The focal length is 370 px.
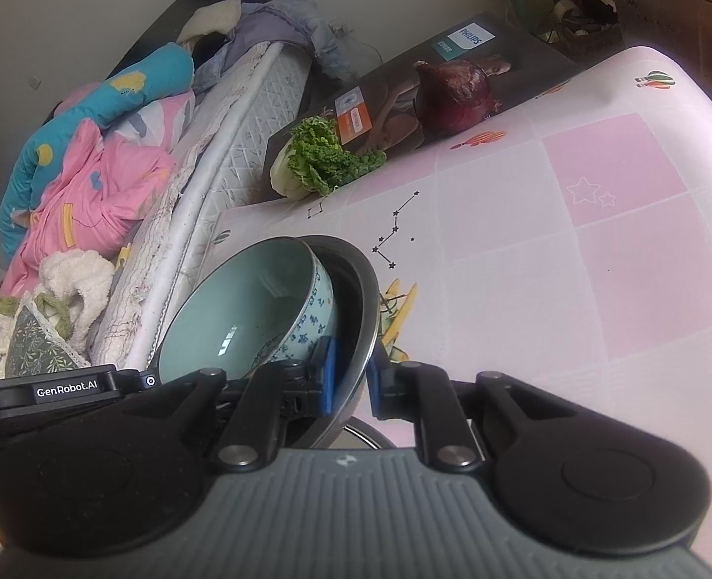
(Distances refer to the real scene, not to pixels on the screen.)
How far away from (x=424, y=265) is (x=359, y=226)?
0.09 m

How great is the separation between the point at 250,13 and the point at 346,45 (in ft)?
1.50

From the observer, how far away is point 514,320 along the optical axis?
8.94 inches

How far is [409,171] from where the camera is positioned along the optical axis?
35.8cm

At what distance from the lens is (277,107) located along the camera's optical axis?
101.7cm

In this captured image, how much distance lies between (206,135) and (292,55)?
0.70 meters

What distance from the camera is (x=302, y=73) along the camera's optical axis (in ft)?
4.02

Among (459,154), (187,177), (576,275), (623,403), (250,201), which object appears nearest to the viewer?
(623,403)

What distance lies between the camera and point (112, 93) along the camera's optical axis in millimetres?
727

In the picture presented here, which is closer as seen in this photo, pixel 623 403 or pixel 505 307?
pixel 623 403

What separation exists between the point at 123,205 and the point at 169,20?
1.22 metres

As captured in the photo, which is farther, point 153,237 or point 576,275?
point 153,237

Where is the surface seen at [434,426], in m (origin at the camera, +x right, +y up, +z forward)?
(0.015, -0.027, 0.069)

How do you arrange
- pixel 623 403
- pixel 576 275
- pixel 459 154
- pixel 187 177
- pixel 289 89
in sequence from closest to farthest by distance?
pixel 623 403, pixel 576 275, pixel 459 154, pixel 187 177, pixel 289 89

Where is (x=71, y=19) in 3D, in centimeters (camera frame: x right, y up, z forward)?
(-146.9, 135.1, 108.3)

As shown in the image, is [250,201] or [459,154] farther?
[250,201]

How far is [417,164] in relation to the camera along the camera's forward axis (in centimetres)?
36.0

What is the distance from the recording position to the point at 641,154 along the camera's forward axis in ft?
0.69

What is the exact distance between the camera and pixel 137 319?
1.606ft

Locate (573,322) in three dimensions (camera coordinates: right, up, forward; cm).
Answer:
(13.5, -2.3, 20.2)

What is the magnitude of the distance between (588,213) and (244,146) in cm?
81.1

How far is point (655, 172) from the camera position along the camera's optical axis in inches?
7.89

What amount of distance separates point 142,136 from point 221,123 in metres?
0.23
